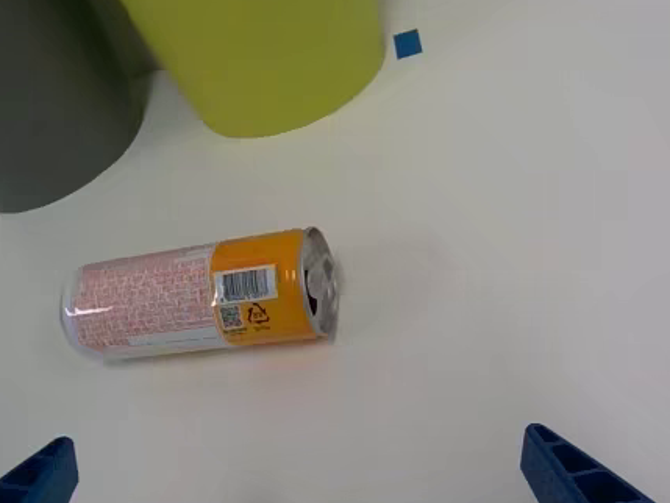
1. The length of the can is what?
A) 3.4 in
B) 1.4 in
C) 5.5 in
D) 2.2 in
C)
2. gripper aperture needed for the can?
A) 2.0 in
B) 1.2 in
A)
